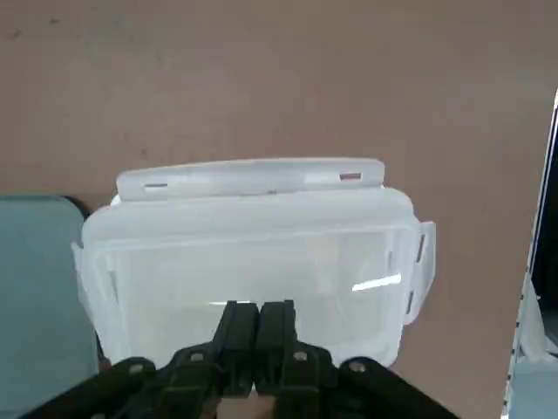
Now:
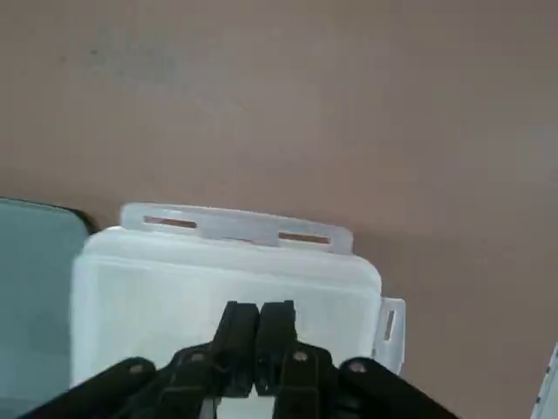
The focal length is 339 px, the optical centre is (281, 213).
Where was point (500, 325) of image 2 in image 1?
[485, 236]
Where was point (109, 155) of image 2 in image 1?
[91, 132]
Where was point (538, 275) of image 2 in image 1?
[510, 185]
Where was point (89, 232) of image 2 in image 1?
[85, 216]
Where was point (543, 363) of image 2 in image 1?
[523, 263]
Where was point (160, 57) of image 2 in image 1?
[129, 20]
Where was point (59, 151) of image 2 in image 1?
[34, 135]
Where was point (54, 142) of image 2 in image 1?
[26, 126]
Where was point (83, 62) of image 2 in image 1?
[43, 34]
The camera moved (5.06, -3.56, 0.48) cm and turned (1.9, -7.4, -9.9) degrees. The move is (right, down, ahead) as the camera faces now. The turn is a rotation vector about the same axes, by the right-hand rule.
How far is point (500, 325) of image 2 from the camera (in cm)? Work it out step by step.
Same point in image 1: (485, 236)
Lens distortion: small
Corrected for the turn = (485, 236) rotated by (-1.9, 7.4, 9.9) degrees = (542, 292)
Parallax in x = 542 - 500 = 42 px
Pixels from centre = 542 - 281 = 261 px
Depth = (focal length · move right - pixels from centre · move ahead) / parallax = (339 · 5.06 - 261 · 0.48) / 42 = (1715.34 - 125.28) / 42 = 1590.06 / 42 = 37.9 cm
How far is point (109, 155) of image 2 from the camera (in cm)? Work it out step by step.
Same point in image 1: (91, 132)
Lens distortion: small
Corrected for the turn = (91, 132) rotated by (-1.9, 7.4, 9.9) degrees = (160, 122)
Parallax in x = 160 - 109 = 51 px
Pixels from centre = 160 - 281 = -121 px
Depth = (focal length · move right - pixels from centre · move ahead) / parallax = (339 · 5.06 - (-121) · 0.48) / 51 = (1715.34 - (-58.08)) / 51 = 1773.42 / 51 = 34.8 cm
